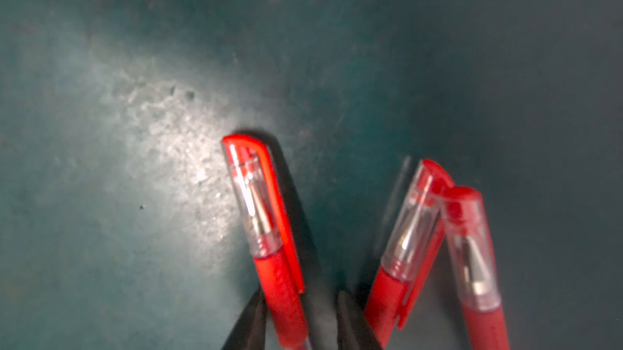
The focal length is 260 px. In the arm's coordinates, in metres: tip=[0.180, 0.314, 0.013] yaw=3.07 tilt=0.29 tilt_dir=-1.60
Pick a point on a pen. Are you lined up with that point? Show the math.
Pen: at (247, 153)
Going straight down, the gripper lands at: (297, 309)
Offset right in the picture: about -0.016 m
Offset up in the picture: about 0.054 m
Picture right, in the arm's axes = (cos(yaw), sin(yaw)) = (cos(3.07), sin(3.07)) = (-0.997, 0.072)
Picture up, in the arm's axes = (-sin(yaw), cos(yaw)) = (-0.072, -0.997)
Move = offset right * picture right + offset up * picture up = -0.016 * (-0.997, 0.072) + 0.054 * (-0.072, -0.997) = (0.012, -0.055) m
New position = tip + move = (0.180, 0.314) + (0.012, -0.055) = (0.192, 0.259) m
Length of the move = sqrt(0.012^2 + (-0.055)^2) = 0.056 m
Lined up (within 0.02 m)? 0.056 >= 0.02, so no
